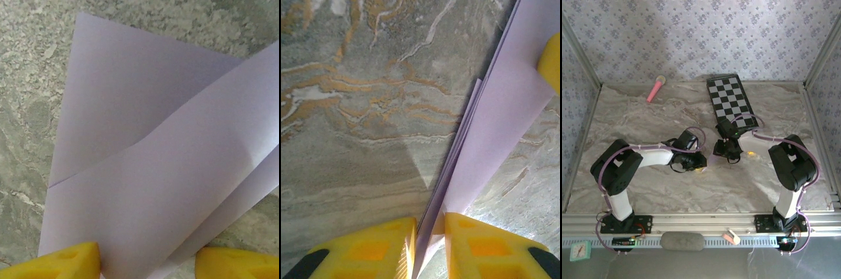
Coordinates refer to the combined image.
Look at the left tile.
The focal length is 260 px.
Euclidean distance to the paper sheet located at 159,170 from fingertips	1.3 inches.
